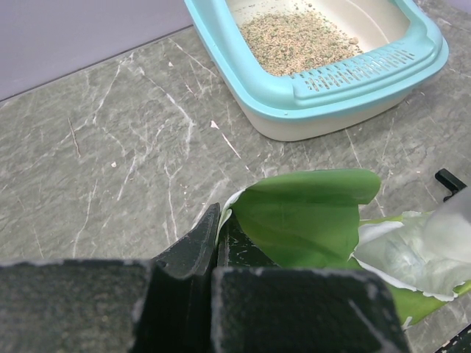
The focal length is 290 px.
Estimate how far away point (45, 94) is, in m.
0.57
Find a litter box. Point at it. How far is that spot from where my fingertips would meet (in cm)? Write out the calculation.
Where the fingertips would meet: pixel (223, 212), depth ~ 14.9 cm
Litter box: pixel (316, 102), depth ~ 36.9 cm
Ahead = object depth - fingertip depth = 36.9 - 14.9 = 22.0 cm
Right of the fingertips ~ 11.2 cm
Down from the fingertips ~ -11.5 cm
Straight-line distance = sqrt(ahead**2 + right**2 + down**2) = sqrt(22.0**2 + 11.2**2 + (-11.5)**2) = 27.2 cm
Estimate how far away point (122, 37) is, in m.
0.63
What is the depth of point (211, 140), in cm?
47.9
